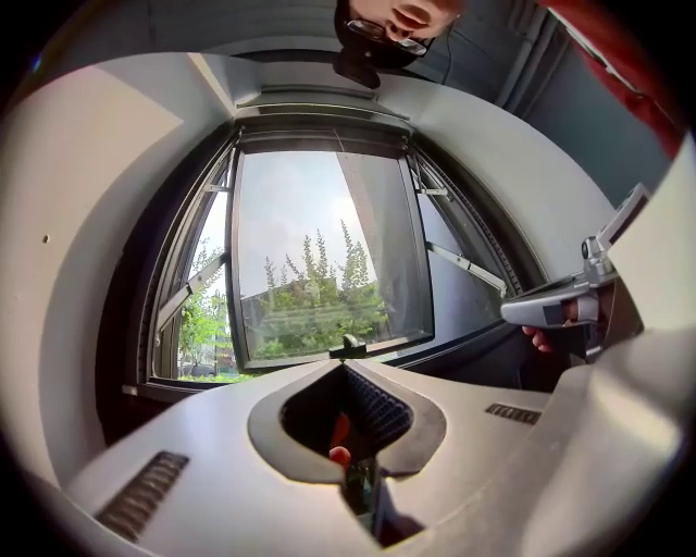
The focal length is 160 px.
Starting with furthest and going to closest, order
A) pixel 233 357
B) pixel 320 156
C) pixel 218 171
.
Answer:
pixel 320 156 → pixel 233 357 → pixel 218 171

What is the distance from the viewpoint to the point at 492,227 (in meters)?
0.319

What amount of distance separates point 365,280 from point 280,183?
447mm

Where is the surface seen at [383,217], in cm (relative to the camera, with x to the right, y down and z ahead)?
(14.2, -23.8, 58.5)

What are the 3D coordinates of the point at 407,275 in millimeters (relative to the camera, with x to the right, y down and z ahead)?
(235, -17, 602)

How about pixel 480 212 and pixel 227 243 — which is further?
pixel 227 243

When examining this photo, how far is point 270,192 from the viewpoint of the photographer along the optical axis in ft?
1.575

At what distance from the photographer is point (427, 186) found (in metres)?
0.529

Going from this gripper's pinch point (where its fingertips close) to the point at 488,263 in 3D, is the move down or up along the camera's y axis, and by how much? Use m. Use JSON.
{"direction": "up", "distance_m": 0.097}

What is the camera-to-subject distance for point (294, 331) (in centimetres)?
49.4

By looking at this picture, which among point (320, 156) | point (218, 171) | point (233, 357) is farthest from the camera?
point (320, 156)

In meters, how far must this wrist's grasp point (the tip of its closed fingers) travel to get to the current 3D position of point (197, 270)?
0.395

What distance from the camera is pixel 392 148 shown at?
0.558 metres

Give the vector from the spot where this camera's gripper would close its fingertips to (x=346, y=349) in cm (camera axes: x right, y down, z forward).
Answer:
(-0.6, 16.5, 38.1)

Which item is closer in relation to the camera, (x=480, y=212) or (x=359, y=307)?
(x=480, y=212)

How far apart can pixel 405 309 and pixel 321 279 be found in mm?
333

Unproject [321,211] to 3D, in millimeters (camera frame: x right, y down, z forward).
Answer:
(-82, -232, 524)

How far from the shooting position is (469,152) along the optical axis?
0.357 metres

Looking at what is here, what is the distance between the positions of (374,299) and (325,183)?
17.67 inches

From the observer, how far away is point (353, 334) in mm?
540

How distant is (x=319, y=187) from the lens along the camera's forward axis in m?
0.524

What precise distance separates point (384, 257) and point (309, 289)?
287 millimetres

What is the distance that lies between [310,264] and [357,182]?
0.360 meters

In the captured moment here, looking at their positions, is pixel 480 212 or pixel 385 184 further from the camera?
pixel 385 184

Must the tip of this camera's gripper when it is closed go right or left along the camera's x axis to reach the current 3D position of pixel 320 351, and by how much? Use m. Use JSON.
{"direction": "left", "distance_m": 0.091}

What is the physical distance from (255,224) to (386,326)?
1.856ft

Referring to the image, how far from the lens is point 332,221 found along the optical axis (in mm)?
534
